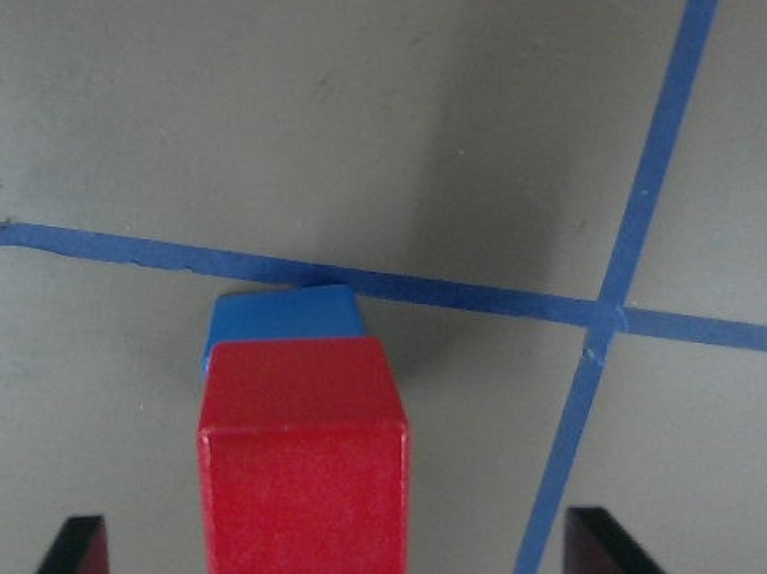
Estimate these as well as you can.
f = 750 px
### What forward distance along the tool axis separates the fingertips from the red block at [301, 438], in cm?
1.5cm

